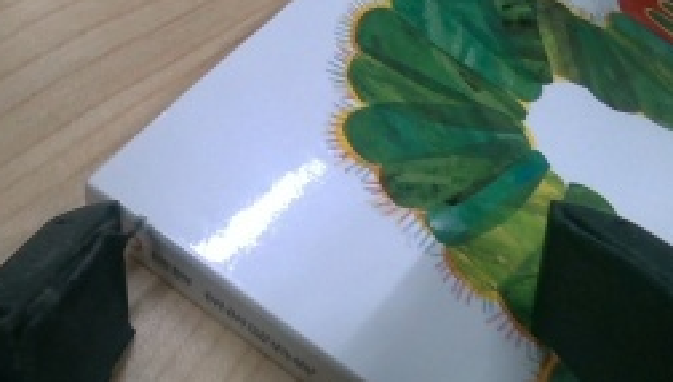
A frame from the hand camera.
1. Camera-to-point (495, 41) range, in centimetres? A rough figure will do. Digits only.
15
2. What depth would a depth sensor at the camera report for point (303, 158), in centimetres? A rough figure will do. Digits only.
10
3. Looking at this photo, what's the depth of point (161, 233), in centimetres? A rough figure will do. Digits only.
8
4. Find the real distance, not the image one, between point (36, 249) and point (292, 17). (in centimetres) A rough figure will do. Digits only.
8
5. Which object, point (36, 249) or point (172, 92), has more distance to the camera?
point (172, 92)
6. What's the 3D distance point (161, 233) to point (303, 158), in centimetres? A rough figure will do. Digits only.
3
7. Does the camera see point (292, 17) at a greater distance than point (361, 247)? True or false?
True
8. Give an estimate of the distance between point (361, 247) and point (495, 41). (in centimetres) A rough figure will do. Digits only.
8
